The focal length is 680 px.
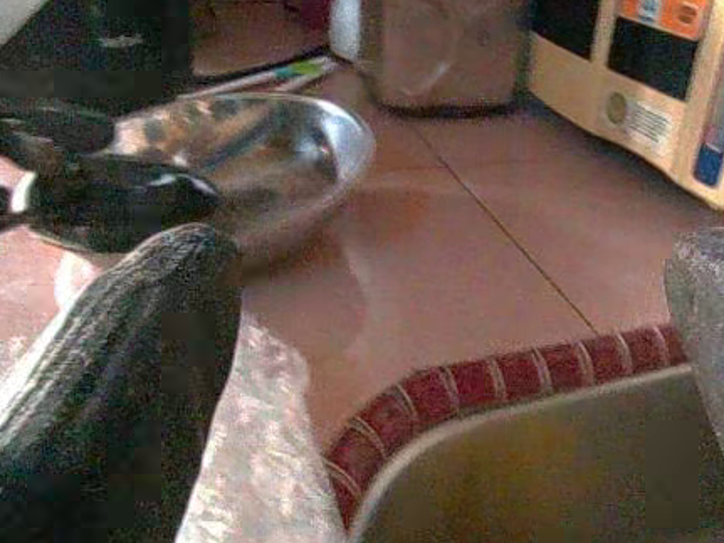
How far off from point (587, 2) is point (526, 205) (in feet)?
0.463

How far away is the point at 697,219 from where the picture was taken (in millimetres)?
359

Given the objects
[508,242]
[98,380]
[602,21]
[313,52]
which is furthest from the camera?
[313,52]

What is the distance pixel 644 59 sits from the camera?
1.167 feet

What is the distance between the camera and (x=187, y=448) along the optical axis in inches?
3.14

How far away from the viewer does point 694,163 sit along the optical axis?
13.17 inches

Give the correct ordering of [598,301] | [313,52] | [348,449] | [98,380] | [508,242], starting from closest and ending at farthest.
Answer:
[98,380], [348,449], [598,301], [508,242], [313,52]

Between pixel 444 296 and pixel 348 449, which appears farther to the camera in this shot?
pixel 444 296

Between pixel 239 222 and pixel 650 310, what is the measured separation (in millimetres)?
191

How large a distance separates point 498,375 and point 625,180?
20.3 cm

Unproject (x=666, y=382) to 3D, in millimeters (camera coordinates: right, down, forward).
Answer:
(129, 47, 276)

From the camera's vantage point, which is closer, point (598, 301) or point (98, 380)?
point (98, 380)

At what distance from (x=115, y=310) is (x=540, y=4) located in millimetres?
451

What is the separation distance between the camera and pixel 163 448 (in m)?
0.073

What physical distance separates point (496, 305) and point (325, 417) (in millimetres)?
97

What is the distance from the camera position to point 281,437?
0.186m

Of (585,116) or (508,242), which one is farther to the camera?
(585,116)

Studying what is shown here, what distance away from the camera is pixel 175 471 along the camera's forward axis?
7.7 centimetres

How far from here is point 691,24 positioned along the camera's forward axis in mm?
320

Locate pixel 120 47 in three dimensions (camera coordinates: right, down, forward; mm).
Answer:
(-157, -146, 444)

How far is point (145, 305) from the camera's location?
7.6 centimetres

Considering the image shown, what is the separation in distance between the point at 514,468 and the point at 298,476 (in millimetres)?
128

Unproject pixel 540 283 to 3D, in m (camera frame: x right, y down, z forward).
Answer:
(0.084, 0.005, 0.310)
